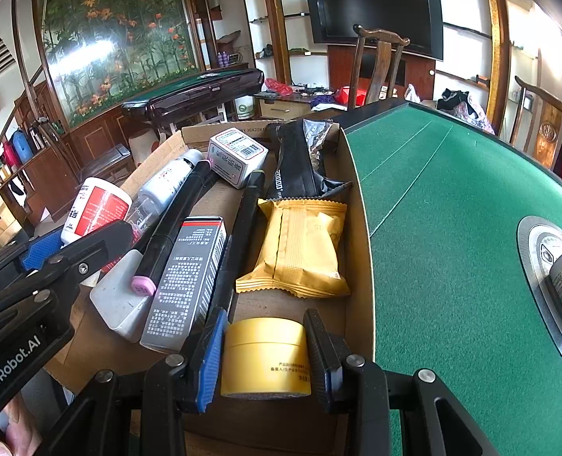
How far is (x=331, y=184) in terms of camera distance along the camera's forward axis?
194mm

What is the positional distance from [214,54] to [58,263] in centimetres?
352.9

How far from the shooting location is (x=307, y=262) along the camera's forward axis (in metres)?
0.136

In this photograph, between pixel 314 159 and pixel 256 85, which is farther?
pixel 256 85

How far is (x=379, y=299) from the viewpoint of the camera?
0.501ft

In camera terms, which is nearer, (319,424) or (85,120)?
(319,424)

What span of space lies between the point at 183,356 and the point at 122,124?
293.5 centimetres

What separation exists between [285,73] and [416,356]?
9.863 feet

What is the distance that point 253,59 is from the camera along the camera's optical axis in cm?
254.8

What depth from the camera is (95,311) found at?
5.56 inches

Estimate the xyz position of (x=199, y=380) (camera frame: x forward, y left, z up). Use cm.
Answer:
(6.5, 2.6, -4.9)

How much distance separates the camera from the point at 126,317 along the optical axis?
114mm

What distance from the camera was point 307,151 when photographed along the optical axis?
0.202 metres

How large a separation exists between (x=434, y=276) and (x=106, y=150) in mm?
2960

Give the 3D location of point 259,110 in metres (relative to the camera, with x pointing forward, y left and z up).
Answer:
(2.637, 0.228, 1.386)

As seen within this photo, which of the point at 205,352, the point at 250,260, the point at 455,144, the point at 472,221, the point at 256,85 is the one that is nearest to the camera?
the point at 205,352

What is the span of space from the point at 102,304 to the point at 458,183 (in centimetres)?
38.3

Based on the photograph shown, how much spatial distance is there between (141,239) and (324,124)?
21.4cm

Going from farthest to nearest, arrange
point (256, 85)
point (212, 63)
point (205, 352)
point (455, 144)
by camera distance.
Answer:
point (212, 63)
point (256, 85)
point (455, 144)
point (205, 352)

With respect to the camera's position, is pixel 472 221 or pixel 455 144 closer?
pixel 472 221

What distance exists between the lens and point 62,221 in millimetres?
1770

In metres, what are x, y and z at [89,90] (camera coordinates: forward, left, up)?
(1.718, 1.994, 1.573)

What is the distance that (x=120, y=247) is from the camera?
0.107 metres
